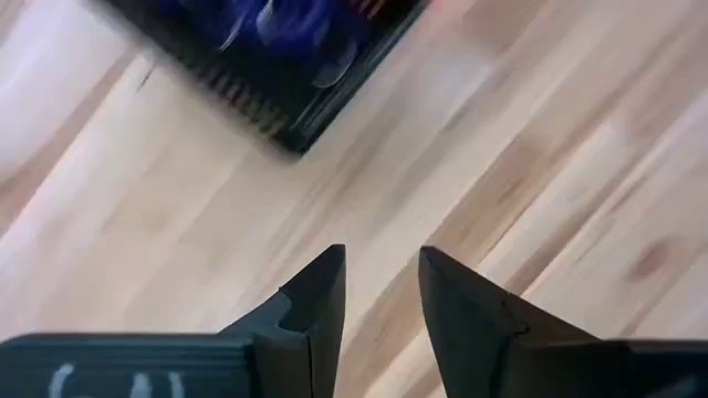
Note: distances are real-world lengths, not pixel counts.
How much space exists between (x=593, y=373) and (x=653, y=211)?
0.983 ft

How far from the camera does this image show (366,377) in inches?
10.73

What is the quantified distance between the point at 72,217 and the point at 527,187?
1.012 ft

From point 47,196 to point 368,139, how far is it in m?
0.211

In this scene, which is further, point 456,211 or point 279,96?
point 456,211

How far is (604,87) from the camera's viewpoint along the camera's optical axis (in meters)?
0.245

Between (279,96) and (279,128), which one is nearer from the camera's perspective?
(279,128)

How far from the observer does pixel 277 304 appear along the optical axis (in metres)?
0.068

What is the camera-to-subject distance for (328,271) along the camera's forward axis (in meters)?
0.085

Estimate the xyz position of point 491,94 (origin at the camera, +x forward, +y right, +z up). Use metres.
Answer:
(0.240, 0.091, 0.073)

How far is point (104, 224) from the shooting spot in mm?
234

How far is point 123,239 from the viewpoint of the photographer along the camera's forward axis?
23.7 centimetres

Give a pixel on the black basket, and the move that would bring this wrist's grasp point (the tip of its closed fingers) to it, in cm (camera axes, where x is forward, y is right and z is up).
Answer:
[266,67], offset (10.7, -6.5, 10.1)

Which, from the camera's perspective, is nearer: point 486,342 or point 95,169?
point 486,342

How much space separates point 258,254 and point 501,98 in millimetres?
197

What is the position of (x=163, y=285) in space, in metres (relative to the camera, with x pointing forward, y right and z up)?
(0.245, -0.133, -0.057)

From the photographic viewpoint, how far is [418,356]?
273 millimetres

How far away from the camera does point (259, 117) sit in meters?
0.181
